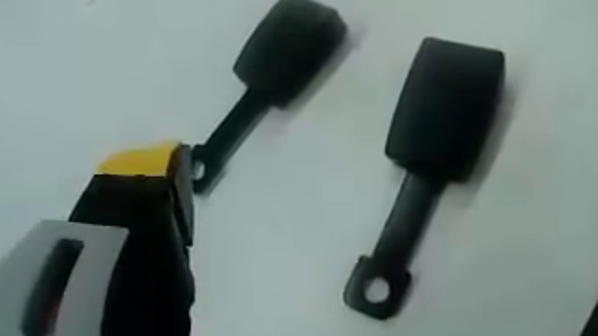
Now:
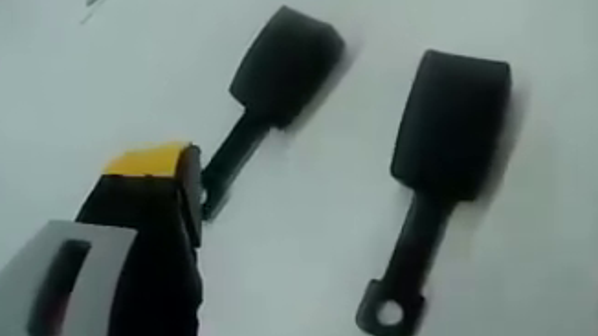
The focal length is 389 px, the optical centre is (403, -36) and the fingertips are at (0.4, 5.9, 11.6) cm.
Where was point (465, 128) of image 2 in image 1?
[459, 112]
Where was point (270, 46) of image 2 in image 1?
[274, 30]
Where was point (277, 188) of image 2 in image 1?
[274, 164]
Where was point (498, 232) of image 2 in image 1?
[489, 213]
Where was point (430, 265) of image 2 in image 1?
[419, 243]
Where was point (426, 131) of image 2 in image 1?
[421, 114]
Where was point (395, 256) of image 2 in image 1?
[385, 233]
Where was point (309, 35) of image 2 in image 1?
[313, 20]
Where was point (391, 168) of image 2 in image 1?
[386, 147]
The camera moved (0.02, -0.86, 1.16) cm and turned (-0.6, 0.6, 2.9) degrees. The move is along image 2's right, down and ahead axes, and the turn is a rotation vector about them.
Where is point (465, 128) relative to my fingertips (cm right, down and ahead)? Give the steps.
In image 1: (459, 112)
Lens distortion: too large to triangulate
Depth: about 17.5 cm
Right of the camera: about 3.0 cm
Down from the camera: about 7.9 cm
From the fingertips = (right, down, depth) - fingertips = (3.0, 7.9, 17.5) - (0.4, 5.9, 11.6) = (2.6, 2.0, 5.9) cm
Between the fingers? no
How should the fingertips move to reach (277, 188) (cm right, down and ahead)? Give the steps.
In image 1: (274, 164)
Lens distortion: too large to triangulate
Depth: about 19.1 cm
Right of the camera: about -7.3 cm
Down from the camera: about 13.0 cm
From the fingertips = (right, down, depth) - fingertips = (-7.3, 13.0, 19.1) - (0.4, 5.9, 11.6) = (-7.7, 7.1, 7.5) cm
Between the fingers? no
